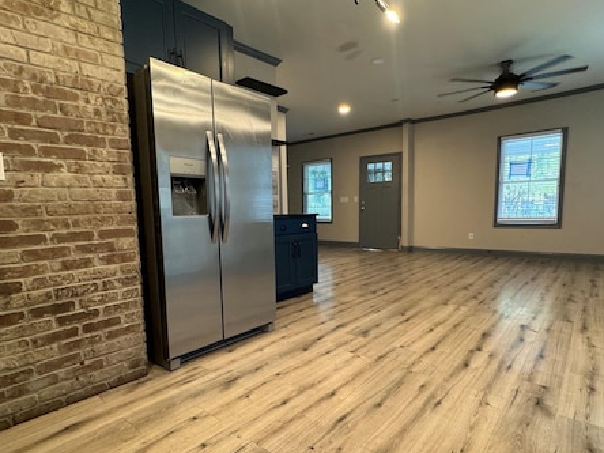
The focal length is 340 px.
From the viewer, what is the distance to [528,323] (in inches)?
109

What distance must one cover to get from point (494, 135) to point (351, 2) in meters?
4.39

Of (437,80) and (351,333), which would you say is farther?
(437,80)

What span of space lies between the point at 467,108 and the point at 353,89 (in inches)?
95.9

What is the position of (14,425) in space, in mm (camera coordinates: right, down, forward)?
(-1345, 934, 1528)

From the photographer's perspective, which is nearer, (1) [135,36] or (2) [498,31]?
(1) [135,36]

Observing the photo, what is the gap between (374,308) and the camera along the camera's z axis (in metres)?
3.27

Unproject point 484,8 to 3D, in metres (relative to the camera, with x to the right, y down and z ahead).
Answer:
(1.70, -2.00, 3.34)

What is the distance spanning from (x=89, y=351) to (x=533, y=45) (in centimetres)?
523

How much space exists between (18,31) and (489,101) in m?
6.44

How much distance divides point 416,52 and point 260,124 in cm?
265

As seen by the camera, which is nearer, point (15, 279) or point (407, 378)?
point (15, 279)

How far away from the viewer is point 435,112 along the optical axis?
262 inches

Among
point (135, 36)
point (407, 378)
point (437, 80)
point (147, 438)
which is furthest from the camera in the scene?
point (437, 80)

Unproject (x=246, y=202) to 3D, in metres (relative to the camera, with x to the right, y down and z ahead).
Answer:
(-0.40, -0.16, 2.50)

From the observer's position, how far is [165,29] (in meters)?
2.92

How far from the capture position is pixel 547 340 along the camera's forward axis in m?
2.38

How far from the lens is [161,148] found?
2.04 m

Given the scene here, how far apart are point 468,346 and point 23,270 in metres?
2.65

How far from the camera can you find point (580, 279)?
14.1ft

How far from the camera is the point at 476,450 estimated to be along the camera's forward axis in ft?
4.27

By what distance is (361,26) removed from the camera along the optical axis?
361 centimetres

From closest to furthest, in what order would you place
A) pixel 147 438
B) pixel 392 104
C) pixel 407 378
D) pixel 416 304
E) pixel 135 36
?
pixel 147 438 → pixel 407 378 → pixel 135 36 → pixel 416 304 → pixel 392 104
